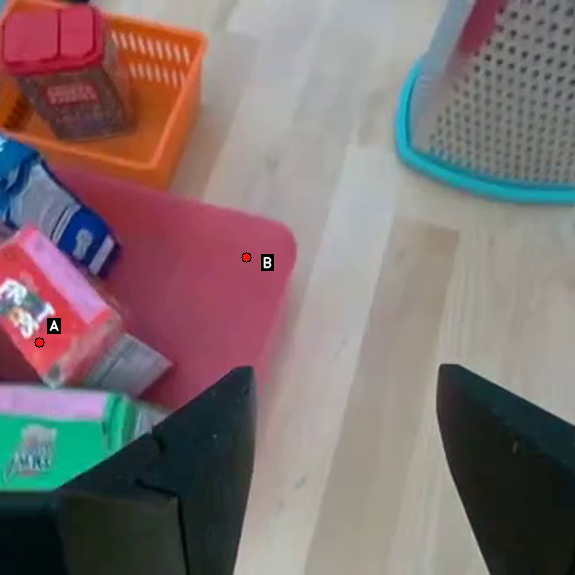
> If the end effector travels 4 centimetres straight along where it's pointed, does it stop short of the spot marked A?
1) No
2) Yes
2
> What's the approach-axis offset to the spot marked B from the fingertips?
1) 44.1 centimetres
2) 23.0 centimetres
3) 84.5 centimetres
2
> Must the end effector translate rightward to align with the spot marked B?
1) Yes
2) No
2
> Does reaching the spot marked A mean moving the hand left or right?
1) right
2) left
2
